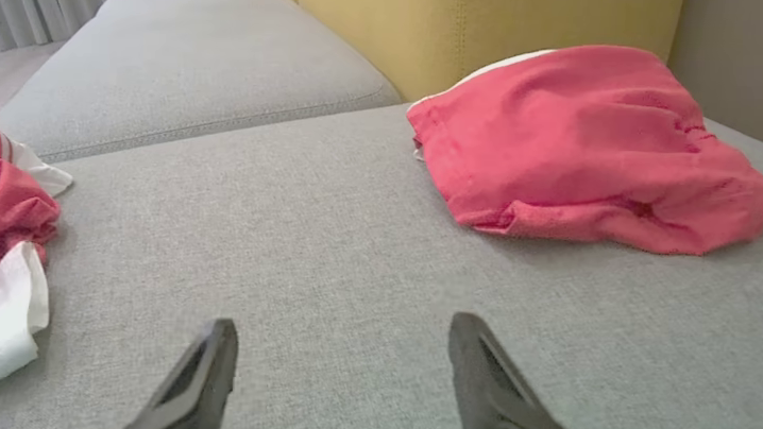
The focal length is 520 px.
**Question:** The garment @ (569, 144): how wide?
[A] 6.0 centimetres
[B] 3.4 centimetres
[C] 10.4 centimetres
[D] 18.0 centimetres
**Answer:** D

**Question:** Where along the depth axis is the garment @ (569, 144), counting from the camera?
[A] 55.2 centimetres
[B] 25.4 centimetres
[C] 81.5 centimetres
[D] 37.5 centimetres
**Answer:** B

